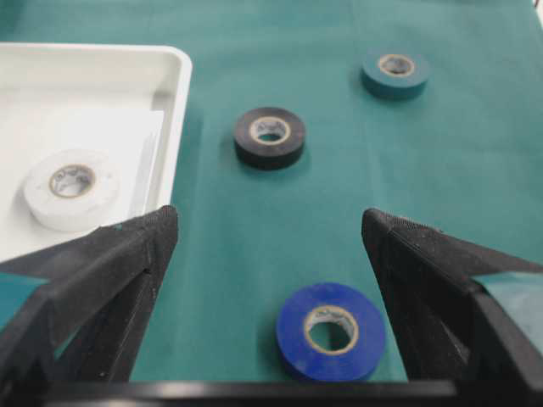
Of the two, pixel <336, 137> and the blue roll located at <331, 331>, which is closest to the camera?
Answer:
blue roll located at <331, 331>
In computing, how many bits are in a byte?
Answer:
Eight bits
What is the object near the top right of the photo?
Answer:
It is a teal roll of tape.
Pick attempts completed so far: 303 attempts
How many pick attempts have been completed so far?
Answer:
303 pick attempts have been completed so far.
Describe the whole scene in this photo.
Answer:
A gripper with two dark fingers reaches over a green surface where three rolls of tape are spread out. On the left is a white tray with a white roll of tape inside it.
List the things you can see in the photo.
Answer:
There is a white tray, a white tape roll, a black tape roll, a teal tape roll, a blue tape roll and two dark gripper fingers on a green surface.
